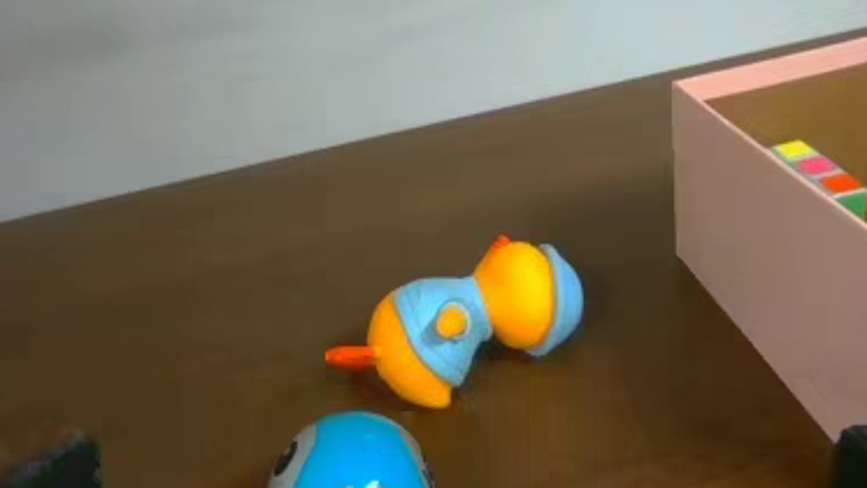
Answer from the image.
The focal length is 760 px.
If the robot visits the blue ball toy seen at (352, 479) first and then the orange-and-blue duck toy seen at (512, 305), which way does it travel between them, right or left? right
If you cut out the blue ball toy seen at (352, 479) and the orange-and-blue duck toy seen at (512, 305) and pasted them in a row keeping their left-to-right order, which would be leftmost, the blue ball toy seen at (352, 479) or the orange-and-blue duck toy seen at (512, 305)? the blue ball toy
